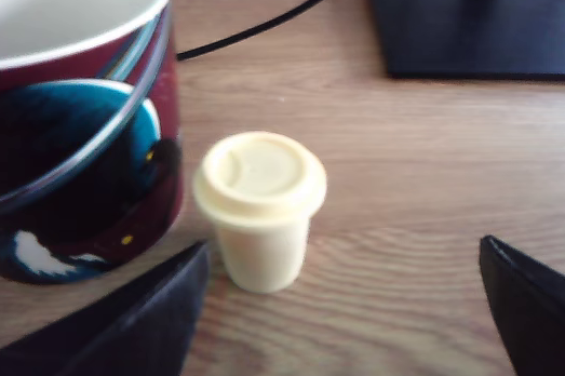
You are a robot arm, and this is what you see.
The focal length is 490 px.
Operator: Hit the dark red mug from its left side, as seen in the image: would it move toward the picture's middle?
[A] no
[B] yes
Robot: [B] yes
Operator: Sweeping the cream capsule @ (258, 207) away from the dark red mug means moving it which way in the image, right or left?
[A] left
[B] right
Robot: [B] right
